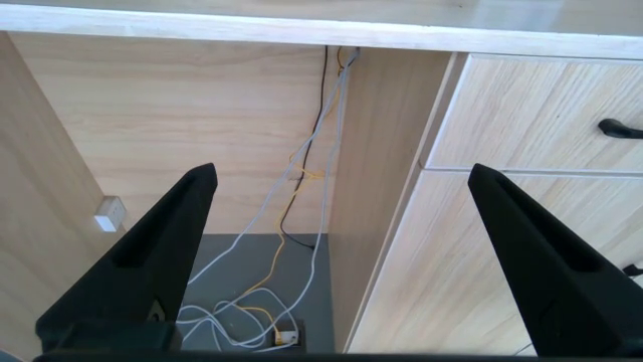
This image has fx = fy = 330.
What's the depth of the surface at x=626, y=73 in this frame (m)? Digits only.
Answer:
0.301
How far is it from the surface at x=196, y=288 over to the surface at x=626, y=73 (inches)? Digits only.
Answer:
44.9
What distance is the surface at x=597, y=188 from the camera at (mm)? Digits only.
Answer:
443
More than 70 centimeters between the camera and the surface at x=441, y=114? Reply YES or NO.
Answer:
NO
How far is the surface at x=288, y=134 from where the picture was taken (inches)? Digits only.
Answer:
35.7
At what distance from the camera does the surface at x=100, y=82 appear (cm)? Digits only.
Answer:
78.9
